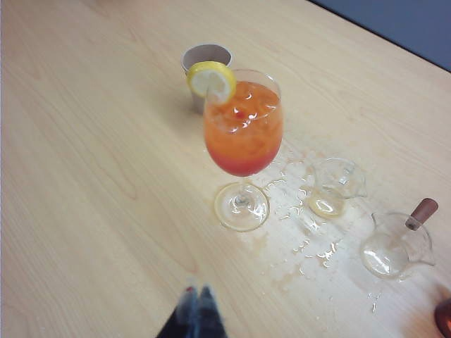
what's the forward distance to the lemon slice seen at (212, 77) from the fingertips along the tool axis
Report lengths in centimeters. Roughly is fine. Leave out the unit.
21
